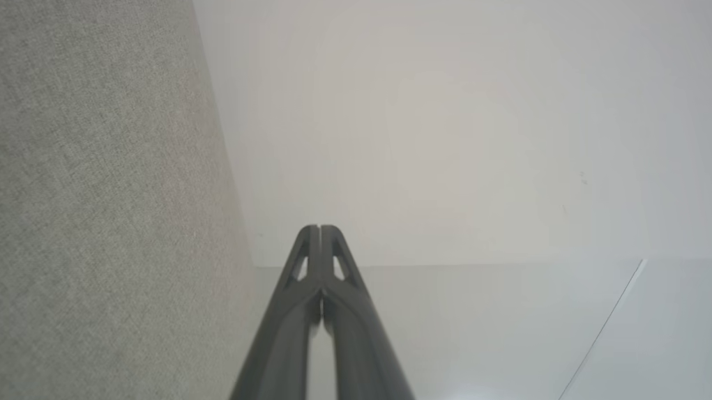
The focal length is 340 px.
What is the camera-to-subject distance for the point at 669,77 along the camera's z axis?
0.504 metres

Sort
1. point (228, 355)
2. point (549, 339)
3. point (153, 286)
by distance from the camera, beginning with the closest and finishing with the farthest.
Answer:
point (153, 286) → point (228, 355) → point (549, 339)

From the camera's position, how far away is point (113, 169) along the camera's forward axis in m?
0.179

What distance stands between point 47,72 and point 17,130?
3.3 centimetres

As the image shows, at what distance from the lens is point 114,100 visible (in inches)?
7.08

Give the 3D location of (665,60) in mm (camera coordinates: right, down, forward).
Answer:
(441, -199, 490)

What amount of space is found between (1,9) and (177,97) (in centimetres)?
14.4

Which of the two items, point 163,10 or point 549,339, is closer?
point 163,10

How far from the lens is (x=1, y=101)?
11.5cm

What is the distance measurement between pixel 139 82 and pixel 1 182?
11.3cm

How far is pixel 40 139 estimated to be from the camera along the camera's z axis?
0.433 ft

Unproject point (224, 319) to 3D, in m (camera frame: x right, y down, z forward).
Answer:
(-0.139, 0.126, 0.355)

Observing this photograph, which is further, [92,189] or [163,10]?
[163,10]

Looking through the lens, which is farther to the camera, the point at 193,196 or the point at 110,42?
the point at 193,196

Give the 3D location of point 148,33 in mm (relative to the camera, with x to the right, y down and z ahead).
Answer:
(-145, -118, 216)

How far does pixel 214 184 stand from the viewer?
33.4 cm

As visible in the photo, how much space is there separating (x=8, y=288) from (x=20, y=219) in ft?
0.092

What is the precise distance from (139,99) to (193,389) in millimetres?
239

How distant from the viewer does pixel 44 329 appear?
0.137 m

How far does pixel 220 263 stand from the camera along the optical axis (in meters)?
0.342

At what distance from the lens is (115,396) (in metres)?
0.185

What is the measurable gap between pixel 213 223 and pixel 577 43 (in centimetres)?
53.5

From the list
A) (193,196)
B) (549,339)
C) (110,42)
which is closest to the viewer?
(110,42)
